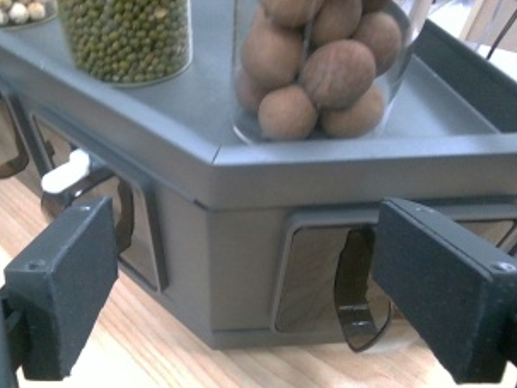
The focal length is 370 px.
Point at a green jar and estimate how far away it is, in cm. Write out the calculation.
Position in the image: (125, 24)
Edges: (69, 37), (190, 37)
Apparent size = 190 − 69 = 121 px
Real size ≈ 5.8 cm
Distance from the camera = focal length × real size / apparent size = 370 × 5.8 / 121 = 17.7 cm
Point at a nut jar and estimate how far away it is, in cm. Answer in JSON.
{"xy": [325, 40], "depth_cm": 11.2}
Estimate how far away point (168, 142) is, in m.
0.120
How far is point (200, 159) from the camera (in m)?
0.113
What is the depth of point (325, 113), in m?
0.127
